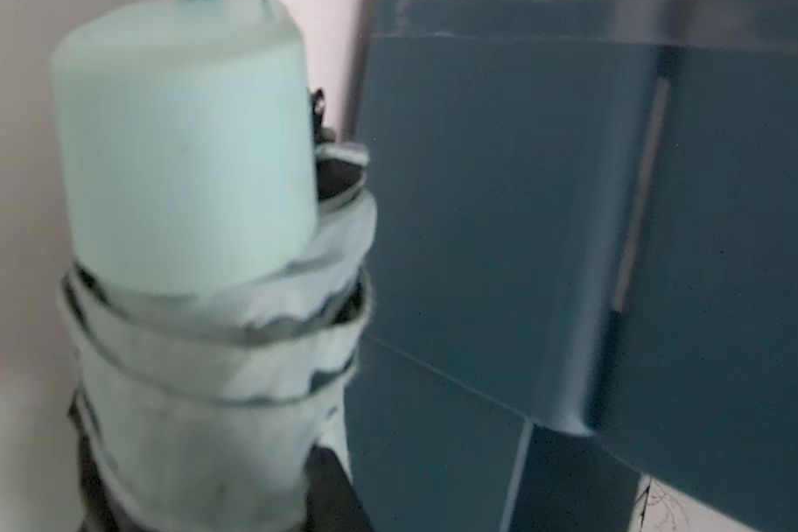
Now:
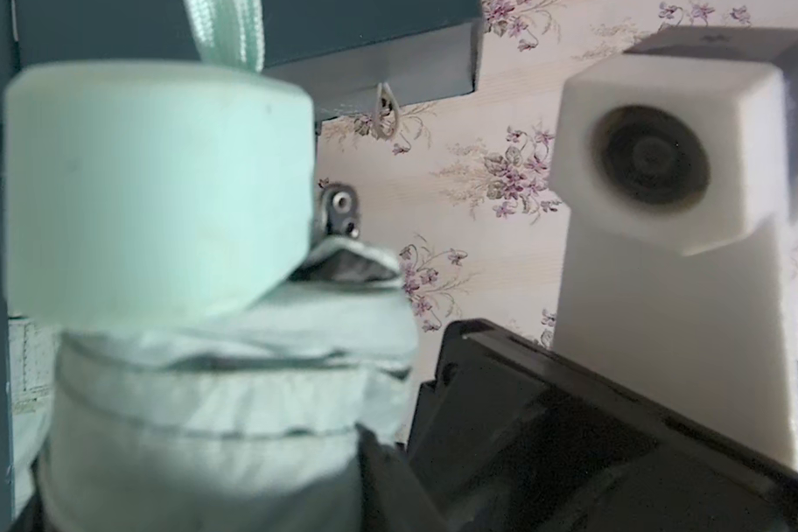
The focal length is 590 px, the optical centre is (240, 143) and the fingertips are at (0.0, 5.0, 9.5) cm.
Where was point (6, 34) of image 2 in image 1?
[604, 295]
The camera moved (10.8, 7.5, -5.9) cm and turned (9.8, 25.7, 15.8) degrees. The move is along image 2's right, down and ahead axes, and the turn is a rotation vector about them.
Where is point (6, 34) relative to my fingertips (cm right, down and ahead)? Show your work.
Match in image 1: (604, 295)
Lens distortion: small
Corrected for the turn = (604, 295) rotated by (-9.8, -25.7, -15.8) degrees = (348, 313)
Disparity in x = 348 − 6 = 342 px
Pixels from centre = 348 − 240 = 108 px
Depth = (focal length × move right − pixels from centre × move ahead) / disparity = (590 × 10.8 − 108 × (-5.9)) / 342 = (6372 − (-637.2)) / 342 = 7009.2 / 342 = 20.5 cm
Right of the camera ≈ -8.1 cm
Down from the camera ≈ -3.5 cm
From the fingertips = (right, down, depth) − fingertips = (-8.1, -3.5, 20.5) − (0.0, 5.0, 9.5) = (-8.1, -8.5, 11.0) cm
Between the fingers? no
